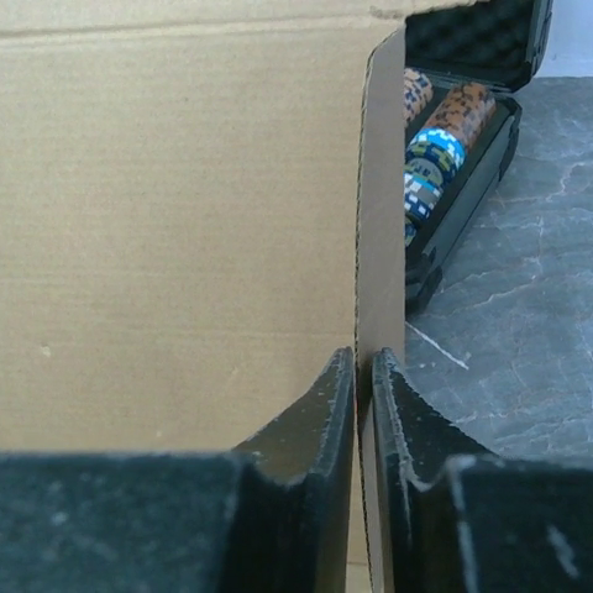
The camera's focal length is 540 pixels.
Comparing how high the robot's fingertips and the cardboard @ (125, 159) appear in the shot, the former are lower.
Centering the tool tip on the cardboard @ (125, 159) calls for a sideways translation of 0.081 meters left.
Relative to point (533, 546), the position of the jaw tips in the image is higher.
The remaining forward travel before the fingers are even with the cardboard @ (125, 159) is 0.070 meters.
